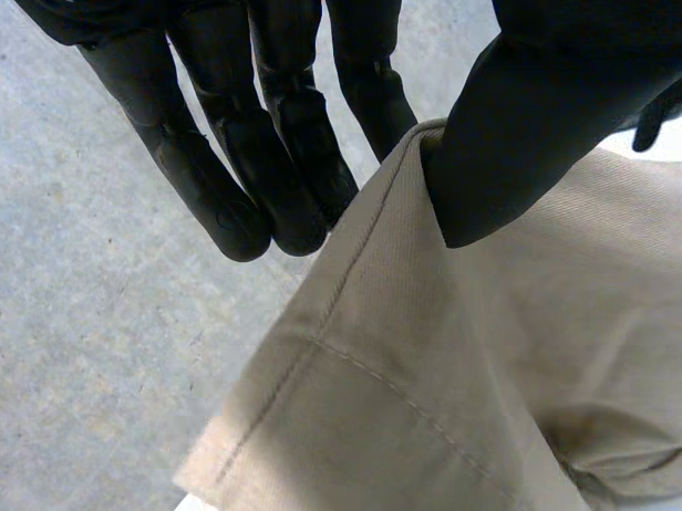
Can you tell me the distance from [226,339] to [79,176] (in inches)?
11.41

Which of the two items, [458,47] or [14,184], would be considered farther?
[458,47]

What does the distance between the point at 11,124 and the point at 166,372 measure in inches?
14.08

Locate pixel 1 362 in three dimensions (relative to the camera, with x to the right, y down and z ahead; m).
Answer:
(-0.395, 0.125, 0.506)

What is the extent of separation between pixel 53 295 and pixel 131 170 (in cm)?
18.4

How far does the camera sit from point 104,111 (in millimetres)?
564

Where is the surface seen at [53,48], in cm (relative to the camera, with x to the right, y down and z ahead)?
(-35.3, -25.5, 53.7)

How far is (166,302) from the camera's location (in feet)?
1.966

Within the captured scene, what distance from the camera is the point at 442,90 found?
2.788 feet

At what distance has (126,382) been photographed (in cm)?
57.2

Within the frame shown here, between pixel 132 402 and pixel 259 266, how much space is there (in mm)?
253

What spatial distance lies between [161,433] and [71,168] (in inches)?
14.45

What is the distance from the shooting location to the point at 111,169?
56.6cm

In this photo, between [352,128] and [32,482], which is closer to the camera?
[32,482]

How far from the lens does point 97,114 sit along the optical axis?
1.838 ft

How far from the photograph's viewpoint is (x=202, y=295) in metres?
0.624

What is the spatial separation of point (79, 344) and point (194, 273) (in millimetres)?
166

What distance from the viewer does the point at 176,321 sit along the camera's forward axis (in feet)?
1.984

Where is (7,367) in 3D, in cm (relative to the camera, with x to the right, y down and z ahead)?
(-39.1, 13.2, 50.8)

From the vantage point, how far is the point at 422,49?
2.695 feet
